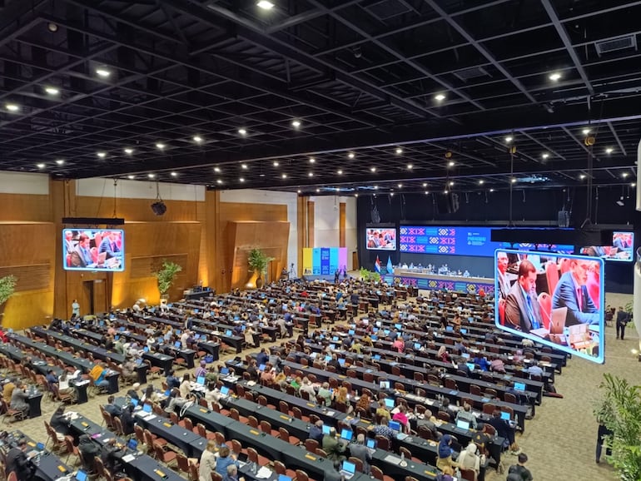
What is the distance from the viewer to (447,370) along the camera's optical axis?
13.6 metres

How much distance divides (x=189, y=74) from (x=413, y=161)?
12056 millimetres

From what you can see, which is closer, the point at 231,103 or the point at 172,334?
the point at 231,103

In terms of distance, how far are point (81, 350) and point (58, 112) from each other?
31.7 ft

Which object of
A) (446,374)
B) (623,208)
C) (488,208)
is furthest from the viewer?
(488,208)

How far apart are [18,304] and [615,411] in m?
24.6

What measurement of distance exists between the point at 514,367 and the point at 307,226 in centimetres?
2733

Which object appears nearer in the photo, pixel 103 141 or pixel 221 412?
pixel 221 412

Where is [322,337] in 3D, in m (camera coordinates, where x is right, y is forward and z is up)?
(0.08, 17.20, -3.92)

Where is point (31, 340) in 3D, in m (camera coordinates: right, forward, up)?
(-11.72, 17.27, -4.06)

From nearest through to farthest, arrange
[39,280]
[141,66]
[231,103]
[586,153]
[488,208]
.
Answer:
[141,66]
[231,103]
[586,153]
[39,280]
[488,208]

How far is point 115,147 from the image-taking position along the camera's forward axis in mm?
15562

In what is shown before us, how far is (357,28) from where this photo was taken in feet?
18.7

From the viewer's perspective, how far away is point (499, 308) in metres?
9.78

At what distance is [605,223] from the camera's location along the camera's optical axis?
98.0 ft

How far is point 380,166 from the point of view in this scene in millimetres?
20250

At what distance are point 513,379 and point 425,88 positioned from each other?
888 centimetres

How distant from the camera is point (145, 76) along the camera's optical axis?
7.68 metres

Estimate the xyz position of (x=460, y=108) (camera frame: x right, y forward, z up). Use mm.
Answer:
(3375, 10250, 3174)

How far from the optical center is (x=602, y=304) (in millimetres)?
6840

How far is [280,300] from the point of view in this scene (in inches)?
1005

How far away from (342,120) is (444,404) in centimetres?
772

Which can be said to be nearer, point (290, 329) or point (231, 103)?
point (231, 103)
